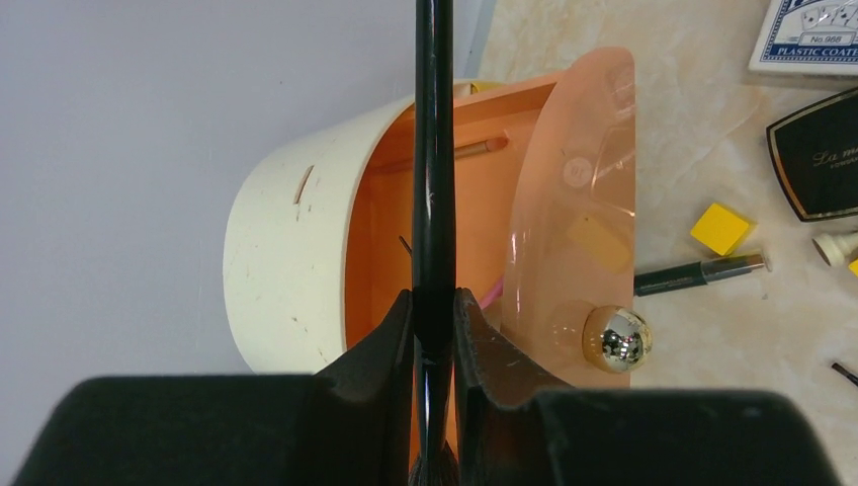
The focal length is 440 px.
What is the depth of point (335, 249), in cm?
18.7
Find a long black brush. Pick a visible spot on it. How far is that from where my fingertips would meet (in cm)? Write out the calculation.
Where the fingertips would meet: pixel (436, 300), depth ~ 14.9 cm
Long black brush: pixel (433, 223), depth ~ 12.9 cm
Forward = object depth - fingertip depth = 12.9 - 14.9 = -2.0 cm
Right of the fingertips ~ -0.1 cm
Down from the fingertips ~ -2.5 cm
Straight-line distance = sqrt(forward**2 + right**2 + down**2) = sqrt((-2.0)**2 + (-0.1)**2 + (-2.5)**2) = 3.2 cm
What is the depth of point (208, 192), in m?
0.36
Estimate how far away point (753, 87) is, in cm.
28.2
